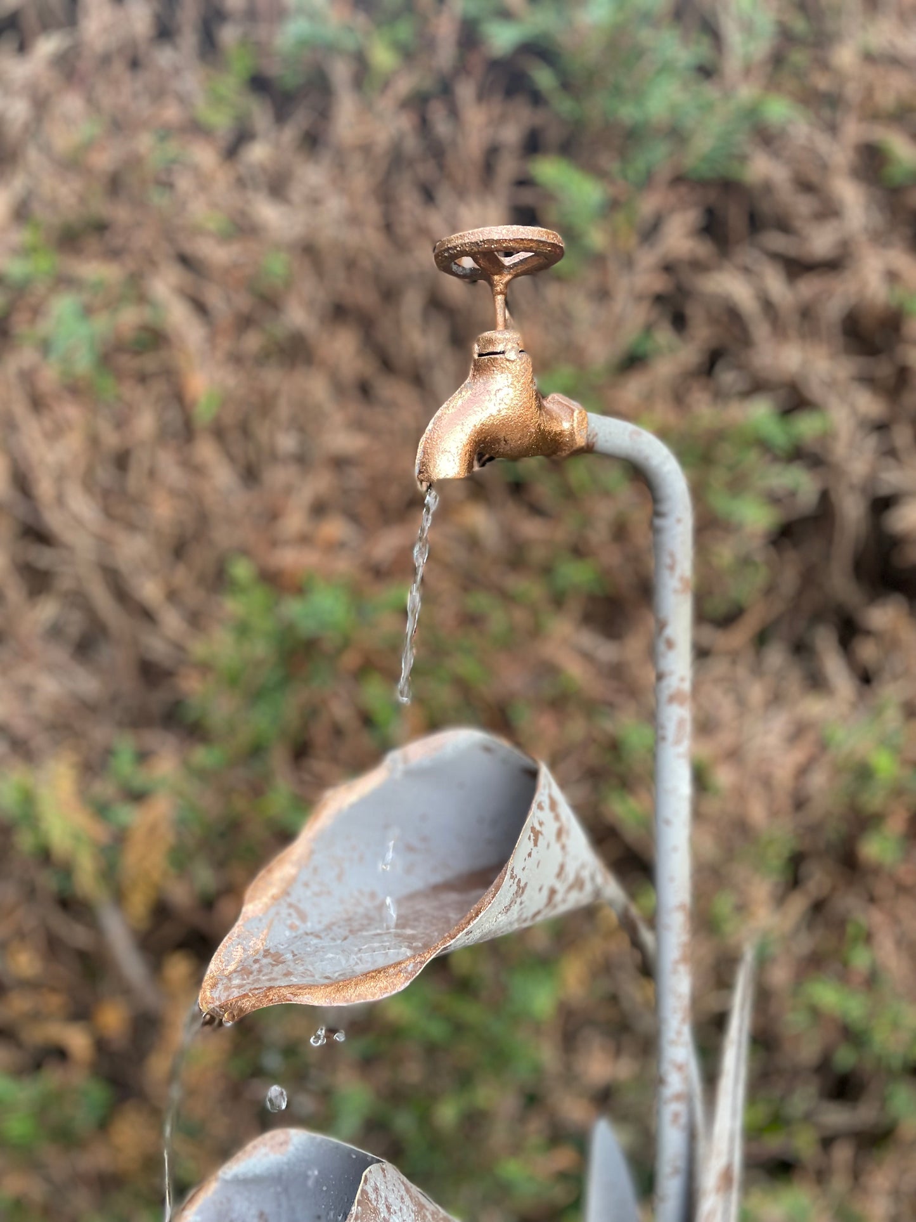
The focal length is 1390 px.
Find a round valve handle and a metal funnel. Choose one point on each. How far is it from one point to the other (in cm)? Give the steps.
Round valve handle: at (499, 257), depth ≈ 58.0 cm
Metal funnel: at (426, 887), depth ≈ 64.9 cm
Gap across the image ≈ 27.8 cm
Depth gap = 64.9 - 58.0 = 6.9 cm
Total distance = √(gap across the image² + depth gap²) = √(27.8² + 6.9²) = 28.6 cm
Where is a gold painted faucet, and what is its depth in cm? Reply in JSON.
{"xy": [497, 369], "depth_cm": 58.8}
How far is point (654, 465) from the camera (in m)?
0.65
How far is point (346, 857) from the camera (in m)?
0.63
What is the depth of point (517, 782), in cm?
68.7
